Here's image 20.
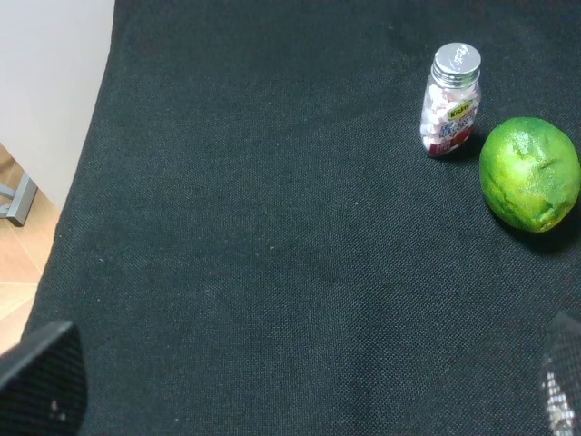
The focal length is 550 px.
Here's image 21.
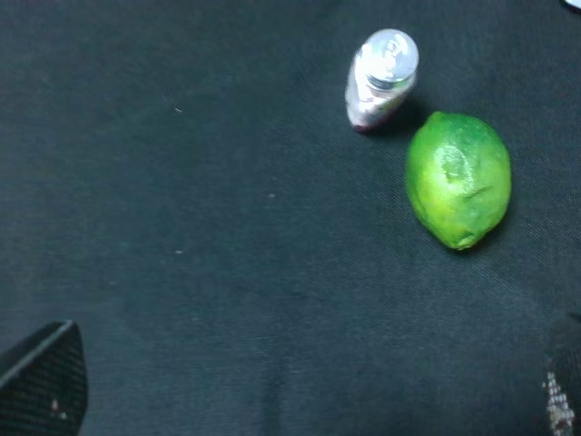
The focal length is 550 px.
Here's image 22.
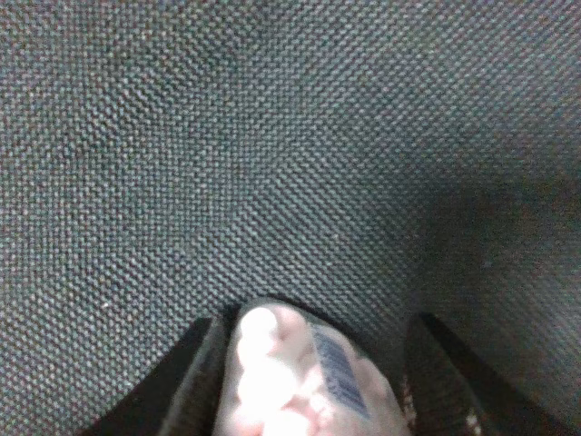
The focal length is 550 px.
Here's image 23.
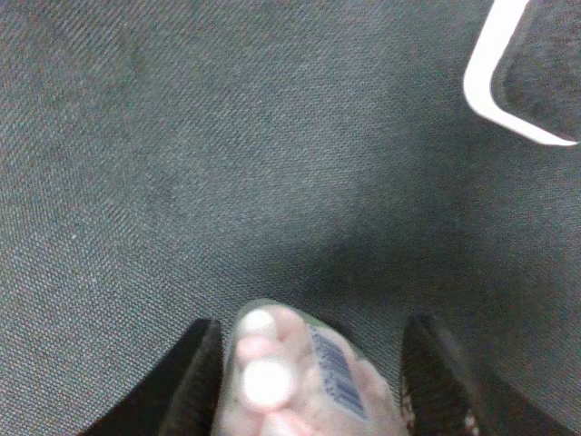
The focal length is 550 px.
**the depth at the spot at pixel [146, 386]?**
0.092 m

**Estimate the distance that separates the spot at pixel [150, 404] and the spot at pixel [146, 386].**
0.006 m

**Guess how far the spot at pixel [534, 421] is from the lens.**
0.081 m

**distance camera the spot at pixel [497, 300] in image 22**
0.134 m

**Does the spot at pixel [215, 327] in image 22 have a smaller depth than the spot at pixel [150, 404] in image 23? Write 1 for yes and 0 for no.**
0

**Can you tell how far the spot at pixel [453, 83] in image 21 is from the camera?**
0.388 m

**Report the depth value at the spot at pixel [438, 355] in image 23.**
0.100 m

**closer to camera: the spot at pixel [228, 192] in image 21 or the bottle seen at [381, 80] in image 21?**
the bottle seen at [381, 80] in image 21

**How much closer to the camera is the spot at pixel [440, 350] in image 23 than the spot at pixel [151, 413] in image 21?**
0.251 m

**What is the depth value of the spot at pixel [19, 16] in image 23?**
0.197 m

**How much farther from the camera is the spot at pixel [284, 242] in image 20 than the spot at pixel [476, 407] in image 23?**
0.314 m

